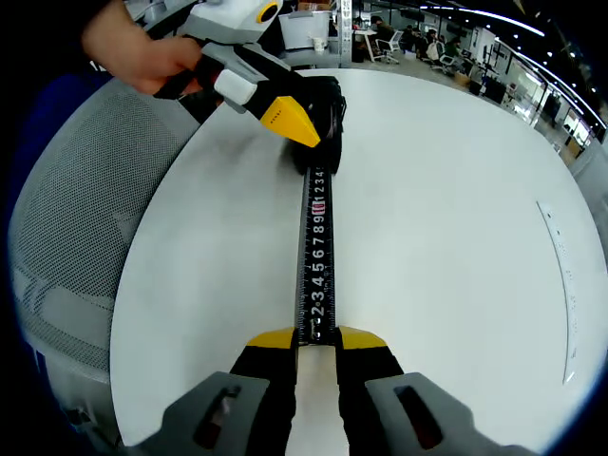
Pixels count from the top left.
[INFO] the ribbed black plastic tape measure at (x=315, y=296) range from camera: 12.0 centimetres
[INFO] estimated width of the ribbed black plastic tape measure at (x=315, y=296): 2.2 centimetres
